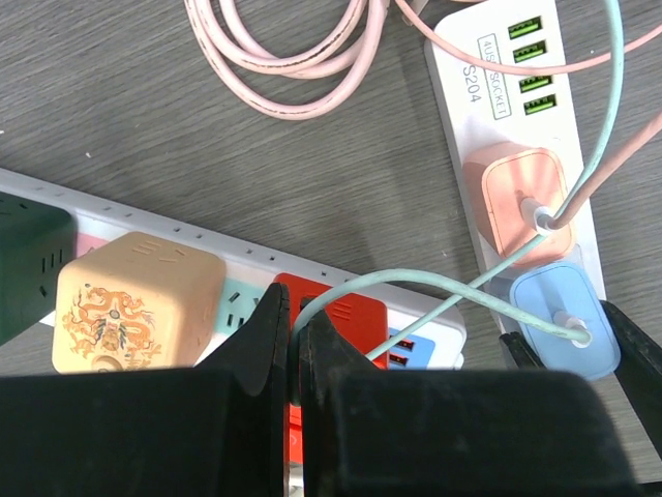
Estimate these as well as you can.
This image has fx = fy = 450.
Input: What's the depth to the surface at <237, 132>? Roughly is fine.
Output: 24 centimeters
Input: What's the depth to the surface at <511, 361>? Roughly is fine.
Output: 17 centimeters
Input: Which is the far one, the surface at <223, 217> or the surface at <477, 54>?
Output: the surface at <223, 217>
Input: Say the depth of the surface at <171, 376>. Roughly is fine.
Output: 3 centimeters
